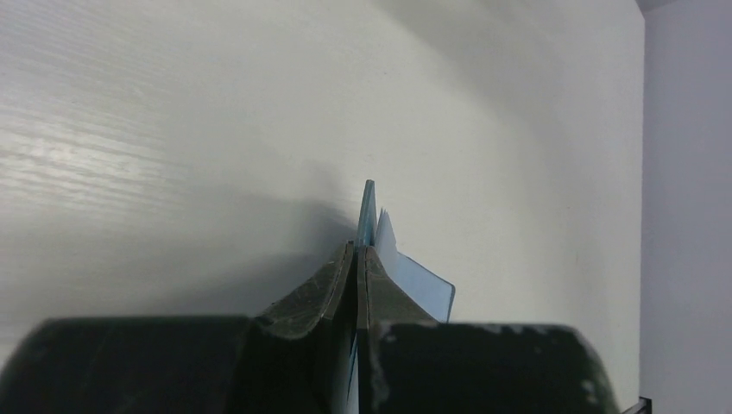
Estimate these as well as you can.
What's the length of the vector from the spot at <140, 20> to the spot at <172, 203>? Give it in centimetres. Around 7 centimetres.
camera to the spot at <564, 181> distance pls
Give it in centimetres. Around 43 centimetres.
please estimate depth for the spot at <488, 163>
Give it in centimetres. Around 32 centimetres.
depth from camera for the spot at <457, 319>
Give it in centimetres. Around 28 centimetres.
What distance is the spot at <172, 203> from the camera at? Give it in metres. Around 0.15 metres.
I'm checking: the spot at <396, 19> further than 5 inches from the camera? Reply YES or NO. YES.
